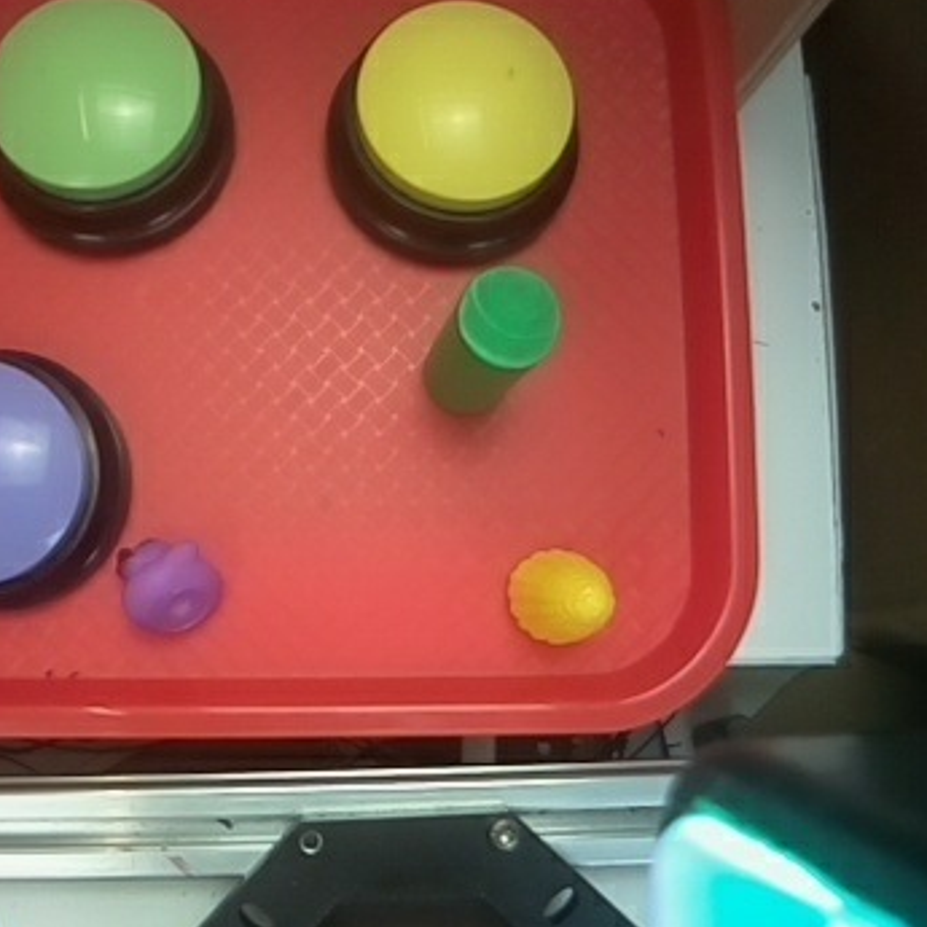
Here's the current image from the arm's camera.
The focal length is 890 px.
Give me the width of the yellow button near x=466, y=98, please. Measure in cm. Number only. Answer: 7
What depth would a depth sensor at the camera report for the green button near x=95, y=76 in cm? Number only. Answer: 27
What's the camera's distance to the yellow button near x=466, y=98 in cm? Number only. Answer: 27
